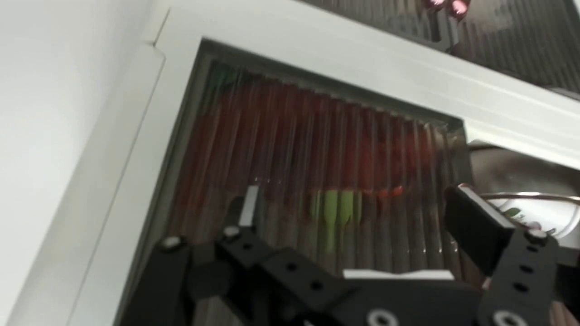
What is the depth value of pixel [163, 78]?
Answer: 7.9in
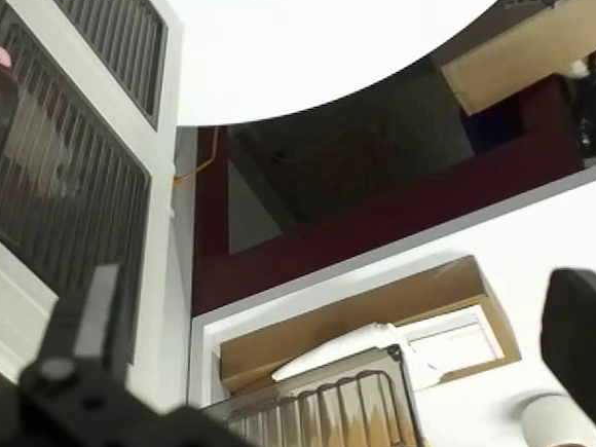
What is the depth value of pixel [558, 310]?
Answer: 6.4in
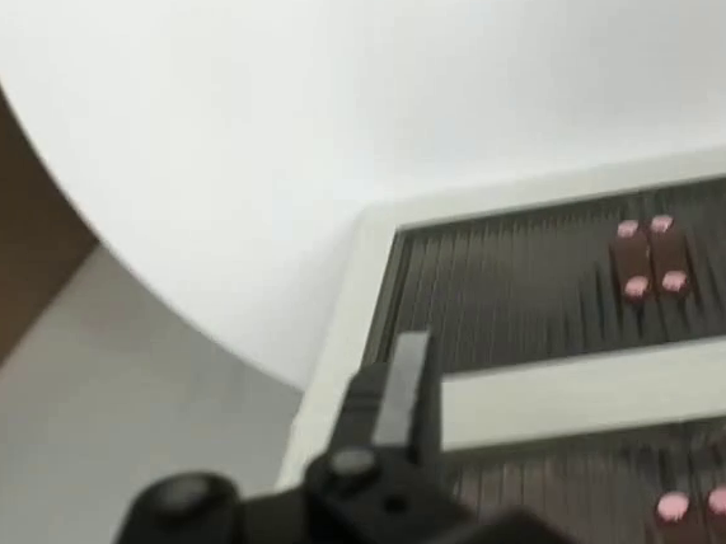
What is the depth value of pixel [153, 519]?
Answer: 4.3in
